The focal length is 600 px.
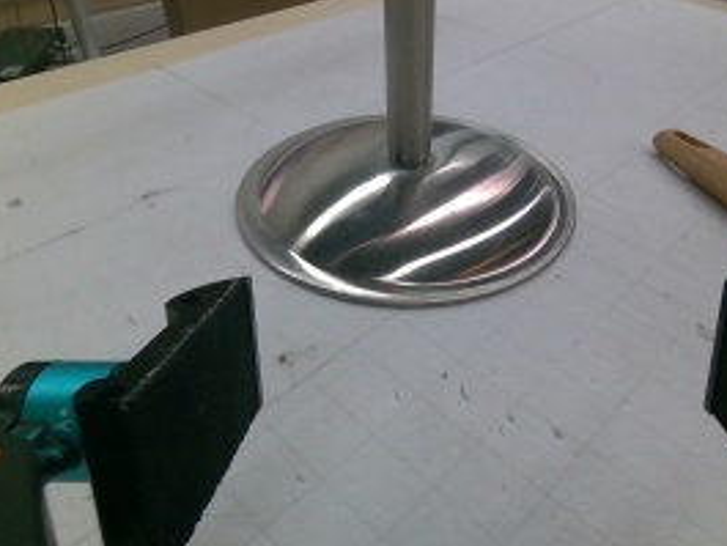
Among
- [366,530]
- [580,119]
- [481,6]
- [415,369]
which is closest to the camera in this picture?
[366,530]

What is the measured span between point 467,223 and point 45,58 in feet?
6.800

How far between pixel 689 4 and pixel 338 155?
39.8 cm

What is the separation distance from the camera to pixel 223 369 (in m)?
0.086

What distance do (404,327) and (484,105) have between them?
184mm

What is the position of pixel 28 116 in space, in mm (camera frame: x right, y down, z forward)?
(-175, -83, 334)

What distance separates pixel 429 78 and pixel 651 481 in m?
0.163

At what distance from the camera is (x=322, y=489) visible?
0.531 feet

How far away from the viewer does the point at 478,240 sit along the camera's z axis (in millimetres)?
235

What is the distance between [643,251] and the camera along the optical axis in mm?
236

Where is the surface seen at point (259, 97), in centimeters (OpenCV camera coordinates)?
(-5.8, -10.1, 35.1)

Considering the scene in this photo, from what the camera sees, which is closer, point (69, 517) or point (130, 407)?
point (130, 407)

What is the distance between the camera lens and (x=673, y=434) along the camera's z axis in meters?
0.169

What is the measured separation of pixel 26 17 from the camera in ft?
7.245

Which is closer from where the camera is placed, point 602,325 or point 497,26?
point 602,325

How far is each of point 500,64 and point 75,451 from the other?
372 millimetres

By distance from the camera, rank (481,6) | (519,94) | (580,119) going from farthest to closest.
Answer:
(481,6), (519,94), (580,119)

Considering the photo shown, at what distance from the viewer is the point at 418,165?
257 mm

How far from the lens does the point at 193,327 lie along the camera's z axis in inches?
3.12

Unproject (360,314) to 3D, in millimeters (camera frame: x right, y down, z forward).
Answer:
(0, 15, 213)

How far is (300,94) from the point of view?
352mm

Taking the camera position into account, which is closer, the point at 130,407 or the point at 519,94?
the point at 130,407

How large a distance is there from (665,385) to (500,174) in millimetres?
123
